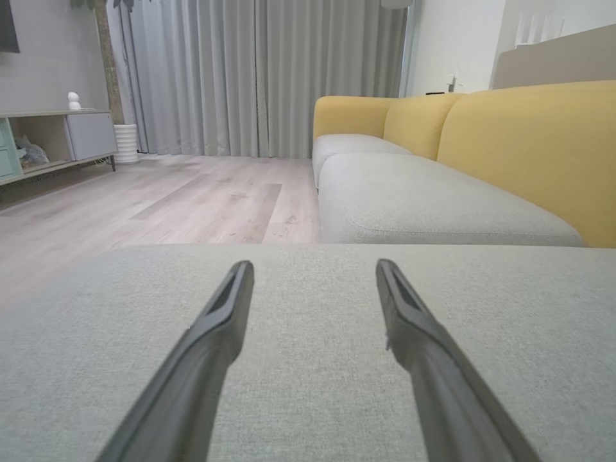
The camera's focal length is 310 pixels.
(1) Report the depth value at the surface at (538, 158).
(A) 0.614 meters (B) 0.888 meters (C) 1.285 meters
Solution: B
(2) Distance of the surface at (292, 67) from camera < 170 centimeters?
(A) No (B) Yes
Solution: A
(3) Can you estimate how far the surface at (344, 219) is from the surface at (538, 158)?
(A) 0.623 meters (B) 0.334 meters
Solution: A
